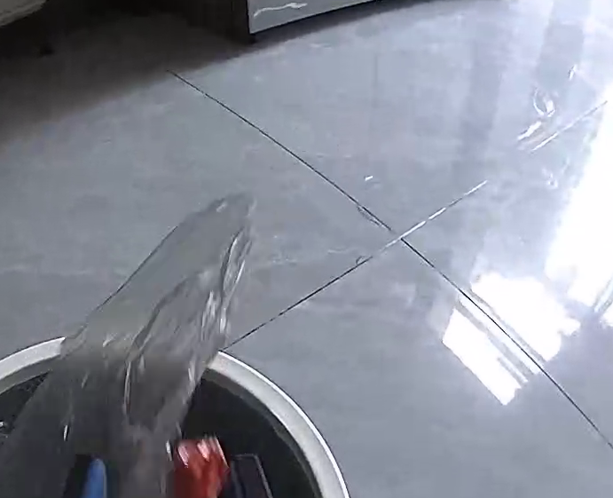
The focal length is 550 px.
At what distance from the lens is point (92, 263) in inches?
26.32

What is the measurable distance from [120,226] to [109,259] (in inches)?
2.35

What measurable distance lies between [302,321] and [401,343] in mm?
118

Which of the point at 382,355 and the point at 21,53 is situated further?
the point at 21,53

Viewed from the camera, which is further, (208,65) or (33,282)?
(208,65)

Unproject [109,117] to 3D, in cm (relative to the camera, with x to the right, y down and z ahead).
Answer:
(-33.0, -23.8, 89.4)

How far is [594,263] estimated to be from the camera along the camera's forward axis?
0.747 meters

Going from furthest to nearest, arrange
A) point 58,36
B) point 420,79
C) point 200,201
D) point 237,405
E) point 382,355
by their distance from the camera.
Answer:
point 58,36, point 420,79, point 200,201, point 382,355, point 237,405

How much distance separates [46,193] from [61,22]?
26.69 inches

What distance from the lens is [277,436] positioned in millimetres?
266

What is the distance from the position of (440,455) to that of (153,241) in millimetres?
445

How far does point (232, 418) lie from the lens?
29.0 centimetres

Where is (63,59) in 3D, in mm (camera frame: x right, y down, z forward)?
(-495, -427, 1051)

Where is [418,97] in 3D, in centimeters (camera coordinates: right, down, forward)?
(22.0, -28.5, 99.3)

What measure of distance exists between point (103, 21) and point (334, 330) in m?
0.986

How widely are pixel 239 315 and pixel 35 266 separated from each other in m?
0.286

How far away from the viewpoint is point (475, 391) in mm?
587

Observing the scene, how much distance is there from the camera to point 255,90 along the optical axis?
0.963 m

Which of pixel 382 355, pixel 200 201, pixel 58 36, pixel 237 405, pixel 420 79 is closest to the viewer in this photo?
pixel 237 405

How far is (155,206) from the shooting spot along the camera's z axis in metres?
0.744

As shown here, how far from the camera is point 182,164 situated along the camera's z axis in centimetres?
81.1

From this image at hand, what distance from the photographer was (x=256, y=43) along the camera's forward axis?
109.5 cm

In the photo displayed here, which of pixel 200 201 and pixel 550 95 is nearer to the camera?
pixel 200 201
